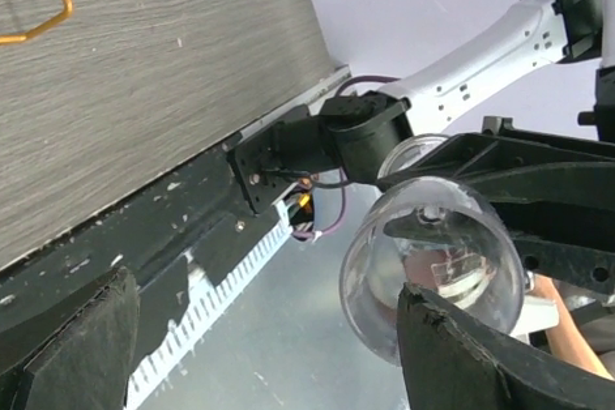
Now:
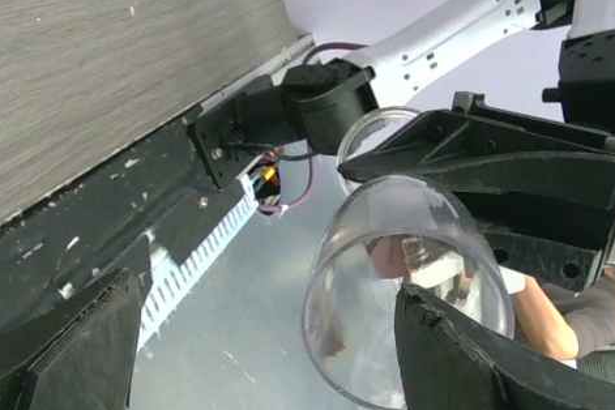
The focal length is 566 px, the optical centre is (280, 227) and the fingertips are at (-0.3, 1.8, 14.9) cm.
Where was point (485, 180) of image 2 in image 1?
[512, 191]
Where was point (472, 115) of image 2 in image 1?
[500, 136]
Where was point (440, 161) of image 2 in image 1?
[470, 175]
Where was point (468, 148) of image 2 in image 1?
[497, 165]
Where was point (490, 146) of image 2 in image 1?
[517, 162]
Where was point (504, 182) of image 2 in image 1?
[530, 192]
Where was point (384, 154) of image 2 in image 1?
[418, 171]
